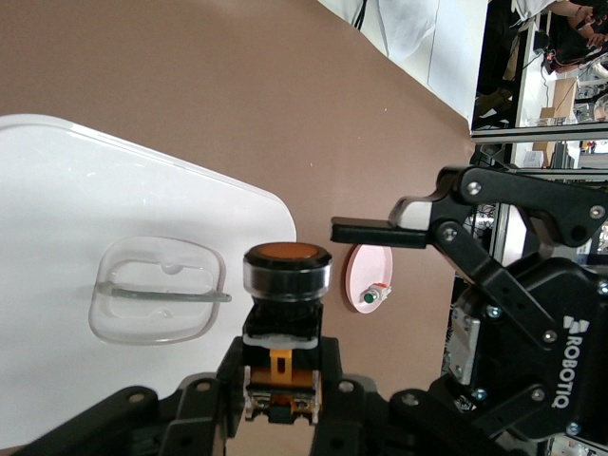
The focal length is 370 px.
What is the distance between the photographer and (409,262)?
1.048m

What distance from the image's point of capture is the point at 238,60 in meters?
0.540

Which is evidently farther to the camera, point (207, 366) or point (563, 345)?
point (207, 366)

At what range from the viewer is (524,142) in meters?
1.212

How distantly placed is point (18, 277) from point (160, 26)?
0.349m

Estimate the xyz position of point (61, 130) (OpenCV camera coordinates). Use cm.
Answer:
(-17.3, -7.2, 25.7)

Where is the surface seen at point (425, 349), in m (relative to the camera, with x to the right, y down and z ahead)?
(0.389, 0.386, 1.209)

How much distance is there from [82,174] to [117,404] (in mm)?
219

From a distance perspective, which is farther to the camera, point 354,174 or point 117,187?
point 354,174

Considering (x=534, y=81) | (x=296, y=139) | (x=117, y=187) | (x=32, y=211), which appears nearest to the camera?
(x=32, y=211)

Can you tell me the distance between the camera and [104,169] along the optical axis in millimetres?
281

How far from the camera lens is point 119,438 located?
3.87 inches

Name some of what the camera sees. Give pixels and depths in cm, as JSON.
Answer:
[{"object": "round orange cap", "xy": [286, 255], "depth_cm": 14.0}]

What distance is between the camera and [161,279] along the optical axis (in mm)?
329

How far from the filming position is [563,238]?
156 millimetres

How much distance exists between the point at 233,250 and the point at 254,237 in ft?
0.097

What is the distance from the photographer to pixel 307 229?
69.7 cm

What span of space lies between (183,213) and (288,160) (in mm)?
332
